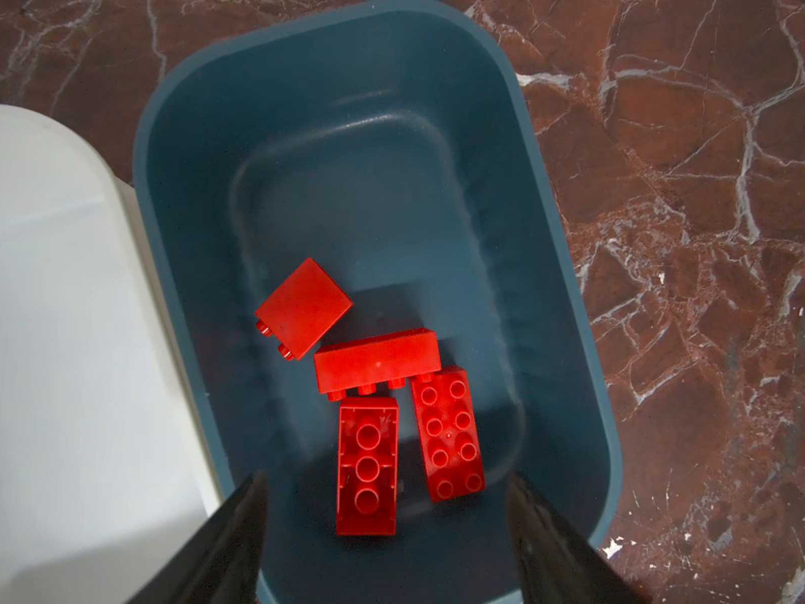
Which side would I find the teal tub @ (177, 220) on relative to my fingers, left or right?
Left
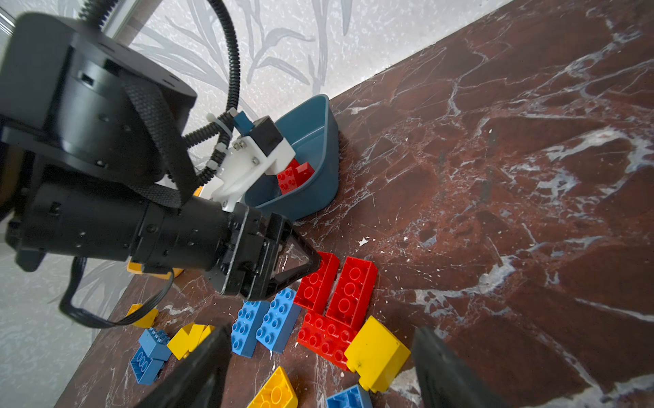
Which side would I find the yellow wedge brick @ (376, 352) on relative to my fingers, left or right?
Right
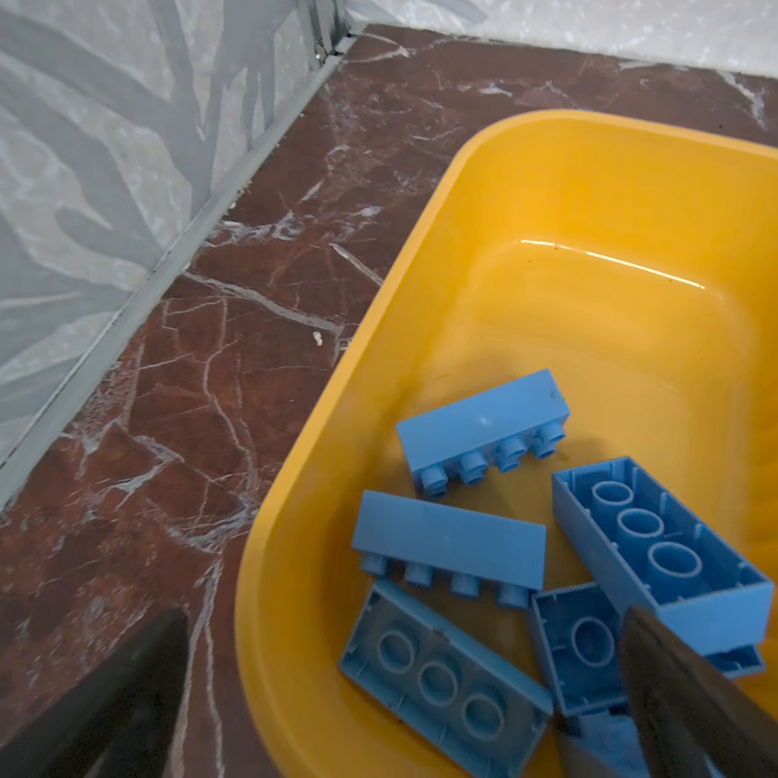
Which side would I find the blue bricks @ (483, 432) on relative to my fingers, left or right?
Right
